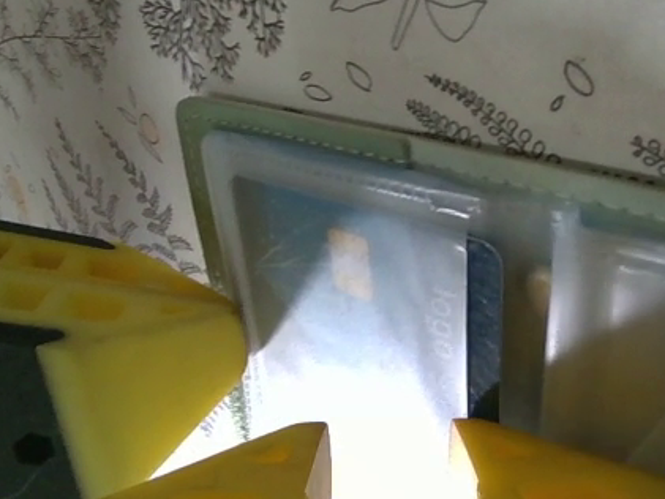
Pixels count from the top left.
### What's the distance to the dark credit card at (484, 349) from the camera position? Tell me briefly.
Roughly 3.4 in.

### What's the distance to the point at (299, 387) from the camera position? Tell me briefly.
Roughly 5.0 in.

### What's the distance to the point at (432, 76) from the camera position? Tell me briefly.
Roughly 3.2 in.

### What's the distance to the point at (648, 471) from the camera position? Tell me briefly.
Roughly 2.9 in.

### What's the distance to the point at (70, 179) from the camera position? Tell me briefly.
Roughly 7.8 in.

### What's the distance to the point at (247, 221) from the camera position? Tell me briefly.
Roughly 4.6 in.

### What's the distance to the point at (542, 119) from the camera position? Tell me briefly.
Approximately 2.8 in.

